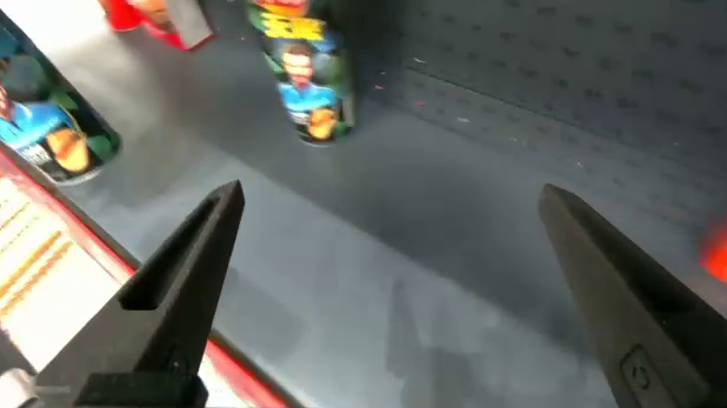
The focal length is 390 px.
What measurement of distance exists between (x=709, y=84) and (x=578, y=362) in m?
0.212

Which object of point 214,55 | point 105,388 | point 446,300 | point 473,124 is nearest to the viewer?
point 105,388

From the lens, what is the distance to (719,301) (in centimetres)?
30.1

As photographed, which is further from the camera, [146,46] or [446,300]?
[146,46]

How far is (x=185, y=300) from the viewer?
81 mm

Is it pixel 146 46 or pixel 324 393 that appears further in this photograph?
pixel 146 46

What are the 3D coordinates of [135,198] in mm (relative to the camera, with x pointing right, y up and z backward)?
(-245, 6, -412)

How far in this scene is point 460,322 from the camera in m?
0.310

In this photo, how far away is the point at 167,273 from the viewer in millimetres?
87

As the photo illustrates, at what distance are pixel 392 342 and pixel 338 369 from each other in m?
0.047

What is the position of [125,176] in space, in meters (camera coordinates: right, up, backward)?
(-0.269, 0.031, -0.434)

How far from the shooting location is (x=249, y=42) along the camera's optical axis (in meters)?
0.550

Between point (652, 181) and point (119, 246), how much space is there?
0.490 metres

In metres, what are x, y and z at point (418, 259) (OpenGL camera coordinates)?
(0.049, -0.050, -0.347)

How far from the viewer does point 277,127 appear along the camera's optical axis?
1.529ft

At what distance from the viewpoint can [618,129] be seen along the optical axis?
30.6cm

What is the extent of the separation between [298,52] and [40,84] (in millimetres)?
228

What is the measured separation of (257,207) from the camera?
400 mm

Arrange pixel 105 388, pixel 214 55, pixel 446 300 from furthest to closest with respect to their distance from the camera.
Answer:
pixel 214 55 → pixel 446 300 → pixel 105 388

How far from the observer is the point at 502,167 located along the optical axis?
396 millimetres

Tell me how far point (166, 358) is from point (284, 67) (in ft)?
1.029

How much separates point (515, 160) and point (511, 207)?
0.198 ft

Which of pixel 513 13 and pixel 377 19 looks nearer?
pixel 513 13
